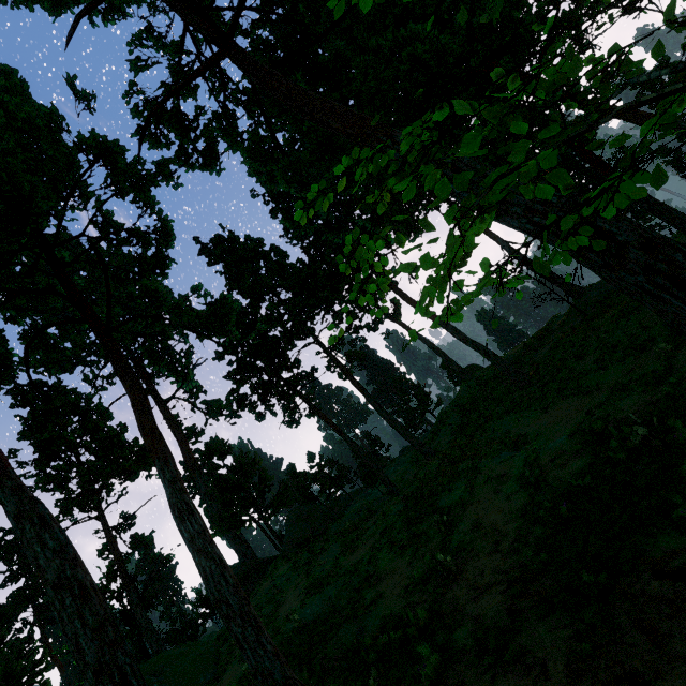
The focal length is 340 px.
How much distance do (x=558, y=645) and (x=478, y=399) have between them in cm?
2494

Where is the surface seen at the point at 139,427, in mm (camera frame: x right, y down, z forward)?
(-6620, 2743, 11180)

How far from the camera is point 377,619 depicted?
10734 millimetres

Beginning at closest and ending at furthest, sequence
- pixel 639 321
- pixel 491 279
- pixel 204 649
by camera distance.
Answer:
1. pixel 491 279
2. pixel 639 321
3. pixel 204 649

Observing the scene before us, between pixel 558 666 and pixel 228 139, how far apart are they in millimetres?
14728

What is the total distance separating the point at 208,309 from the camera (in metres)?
13.1

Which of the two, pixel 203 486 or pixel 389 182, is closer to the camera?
pixel 389 182

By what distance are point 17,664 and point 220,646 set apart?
22065 mm

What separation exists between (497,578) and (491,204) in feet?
30.9

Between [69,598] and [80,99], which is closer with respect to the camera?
[69,598]

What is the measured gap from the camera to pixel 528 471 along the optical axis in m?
12.2

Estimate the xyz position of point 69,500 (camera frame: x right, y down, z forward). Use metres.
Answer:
(-23.97, 13.74, 30.02)

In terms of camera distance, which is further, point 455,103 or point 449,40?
point 449,40

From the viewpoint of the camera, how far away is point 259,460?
113 ft

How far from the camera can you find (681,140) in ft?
123

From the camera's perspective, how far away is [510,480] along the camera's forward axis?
12.8 metres

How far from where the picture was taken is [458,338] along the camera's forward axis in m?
25.0

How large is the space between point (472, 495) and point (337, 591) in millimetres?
7280

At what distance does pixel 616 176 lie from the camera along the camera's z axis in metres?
2.04

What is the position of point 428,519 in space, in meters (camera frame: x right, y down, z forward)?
(3.84, 7.94, 15.44)

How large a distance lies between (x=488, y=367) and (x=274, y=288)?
22792 mm

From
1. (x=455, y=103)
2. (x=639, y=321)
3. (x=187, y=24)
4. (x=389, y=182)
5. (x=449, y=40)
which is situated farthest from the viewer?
(x=639, y=321)

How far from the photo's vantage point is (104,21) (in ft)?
48.8
